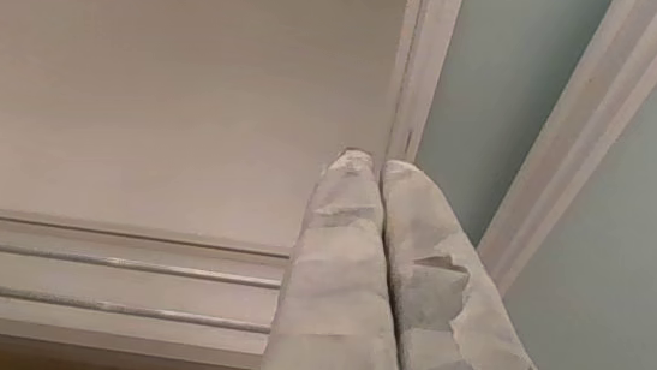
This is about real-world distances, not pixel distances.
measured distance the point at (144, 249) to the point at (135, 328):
3.0 inches
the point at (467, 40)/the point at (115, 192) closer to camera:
the point at (467, 40)
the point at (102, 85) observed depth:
30.7 inches
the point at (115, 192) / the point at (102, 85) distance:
4.8 inches
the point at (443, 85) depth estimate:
14.2 inches
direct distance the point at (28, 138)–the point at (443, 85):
20.4 inches
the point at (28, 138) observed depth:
29.4 inches
